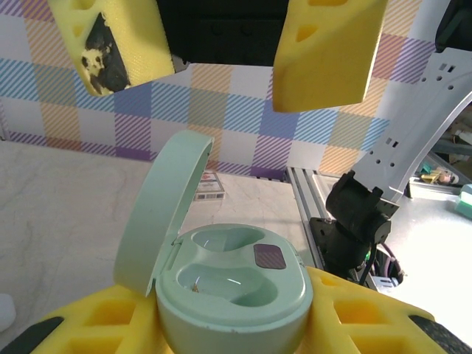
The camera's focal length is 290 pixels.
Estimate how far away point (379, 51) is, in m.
0.617
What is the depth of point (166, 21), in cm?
13.1
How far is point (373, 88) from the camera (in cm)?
65.6
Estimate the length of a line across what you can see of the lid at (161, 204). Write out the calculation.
Physical span ≈ 4.4 cm
Endpoints: (127, 286), (193, 131)
Span in pixels = √((193 - 127)² + (286 - 131)²) = 168 px
